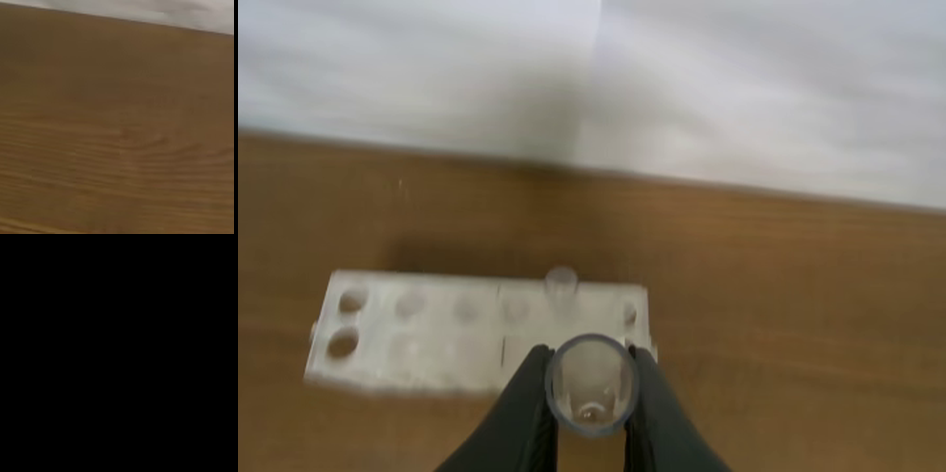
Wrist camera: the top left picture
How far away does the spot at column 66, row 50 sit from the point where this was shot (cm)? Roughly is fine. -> 56 centimetres
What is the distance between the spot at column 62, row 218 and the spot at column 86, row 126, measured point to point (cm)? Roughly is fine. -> 11 centimetres
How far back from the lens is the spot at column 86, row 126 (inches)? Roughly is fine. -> 17 inches
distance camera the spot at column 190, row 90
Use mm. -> 489 millimetres
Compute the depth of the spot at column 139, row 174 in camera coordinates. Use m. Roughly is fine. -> 0.38 metres
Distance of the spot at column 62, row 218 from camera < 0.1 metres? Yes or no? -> no
